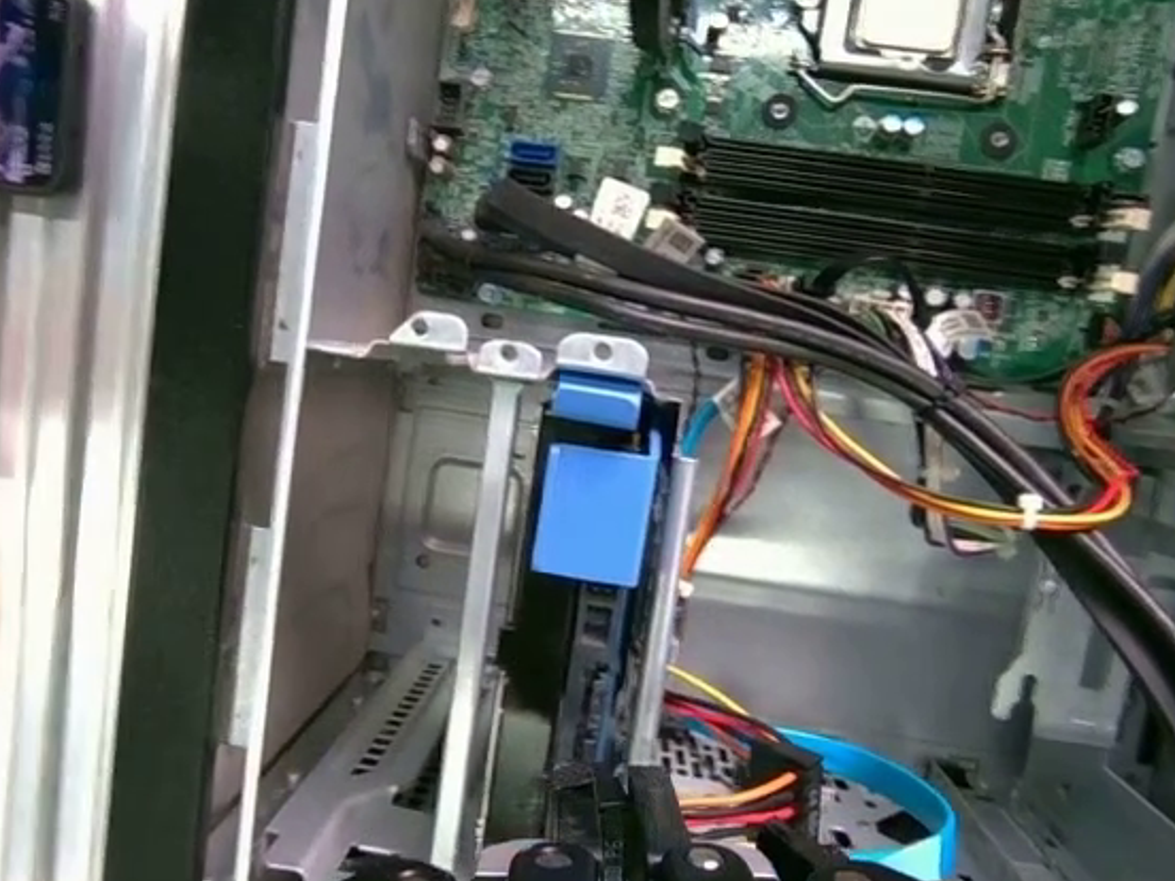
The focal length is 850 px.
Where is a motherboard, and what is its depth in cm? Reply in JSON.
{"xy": [780, 105], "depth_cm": 29.1}
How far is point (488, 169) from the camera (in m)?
0.30
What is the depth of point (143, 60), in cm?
32.5
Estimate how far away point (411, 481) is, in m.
0.33
